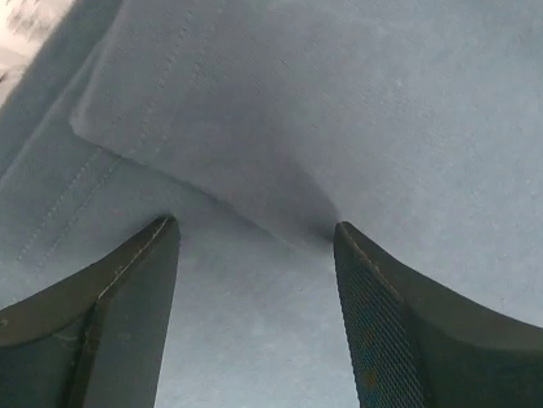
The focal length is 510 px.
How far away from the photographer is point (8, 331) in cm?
6.9

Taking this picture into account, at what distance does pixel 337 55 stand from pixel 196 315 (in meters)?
0.093

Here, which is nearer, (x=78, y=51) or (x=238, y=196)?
(x=78, y=51)

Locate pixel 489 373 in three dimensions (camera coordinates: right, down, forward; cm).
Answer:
(2.1, 1.6, 5.1)

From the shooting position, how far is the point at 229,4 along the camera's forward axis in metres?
0.123

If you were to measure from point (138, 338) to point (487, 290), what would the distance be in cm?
13.0

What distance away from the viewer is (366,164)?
15.1 cm

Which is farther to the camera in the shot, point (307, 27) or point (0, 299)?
point (0, 299)

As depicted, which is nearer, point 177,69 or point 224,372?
point 177,69

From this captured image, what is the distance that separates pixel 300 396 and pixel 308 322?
36 mm

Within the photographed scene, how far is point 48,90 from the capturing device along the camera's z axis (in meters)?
0.126

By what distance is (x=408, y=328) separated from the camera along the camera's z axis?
7.8 cm

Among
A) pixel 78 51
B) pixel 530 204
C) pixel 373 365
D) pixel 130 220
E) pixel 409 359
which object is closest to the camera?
pixel 409 359

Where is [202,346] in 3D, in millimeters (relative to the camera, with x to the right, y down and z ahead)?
(-24, 48, 175)

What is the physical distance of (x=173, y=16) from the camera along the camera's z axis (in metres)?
0.122

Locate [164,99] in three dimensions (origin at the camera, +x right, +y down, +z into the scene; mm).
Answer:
(-28, -27, 130)

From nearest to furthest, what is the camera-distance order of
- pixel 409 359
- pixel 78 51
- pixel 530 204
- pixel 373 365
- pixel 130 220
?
pixel 409 359 < pixel 373 365 < pixel 78 51 < pixel 130 220 < pixel 530 204

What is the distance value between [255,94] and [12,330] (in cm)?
8.6

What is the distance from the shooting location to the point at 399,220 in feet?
0.535

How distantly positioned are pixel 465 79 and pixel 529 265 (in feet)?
0.255

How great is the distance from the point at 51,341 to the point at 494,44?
0.135 metres

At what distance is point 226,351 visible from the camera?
0.179m

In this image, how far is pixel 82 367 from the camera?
7.4 centimetres
